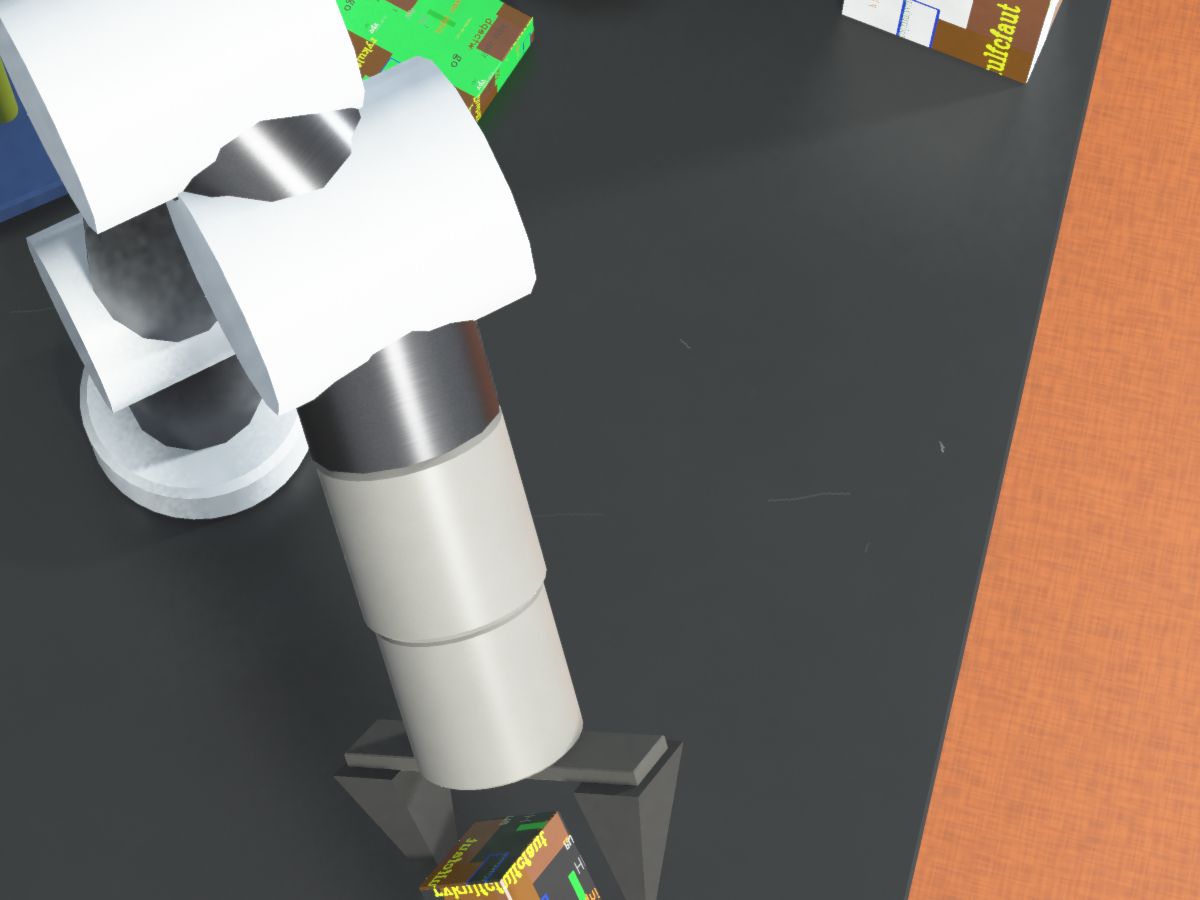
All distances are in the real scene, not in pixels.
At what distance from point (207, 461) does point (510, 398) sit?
0.508 feet

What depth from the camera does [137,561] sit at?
1.414m

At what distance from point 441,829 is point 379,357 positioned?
21.2 cm

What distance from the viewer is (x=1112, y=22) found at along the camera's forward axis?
95.22 inches

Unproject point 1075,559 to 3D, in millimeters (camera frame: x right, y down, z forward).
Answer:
(362, 83, 2240)

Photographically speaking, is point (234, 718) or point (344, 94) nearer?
point (344, 94)

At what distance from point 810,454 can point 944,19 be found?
9.44 inches

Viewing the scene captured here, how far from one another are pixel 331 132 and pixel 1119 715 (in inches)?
55.07

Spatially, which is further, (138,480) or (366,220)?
(138,480)

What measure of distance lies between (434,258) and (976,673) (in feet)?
4.425

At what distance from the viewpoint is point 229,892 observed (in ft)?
4.442

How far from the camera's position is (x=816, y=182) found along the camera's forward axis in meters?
1.497

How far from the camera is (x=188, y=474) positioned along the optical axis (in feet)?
4.574

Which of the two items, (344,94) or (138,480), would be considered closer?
(344,94)

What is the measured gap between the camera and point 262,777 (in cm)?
137.5

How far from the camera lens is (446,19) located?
150.2 cm

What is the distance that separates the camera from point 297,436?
1406mm

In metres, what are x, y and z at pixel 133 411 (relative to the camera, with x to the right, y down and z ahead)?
(-0.221, -0.018, 1.394)

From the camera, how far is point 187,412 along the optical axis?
4.449 feet

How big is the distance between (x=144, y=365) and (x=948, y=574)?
0.405 meters

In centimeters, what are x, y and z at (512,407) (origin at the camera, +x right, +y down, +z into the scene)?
(-4.3, -2.1, 144.7)
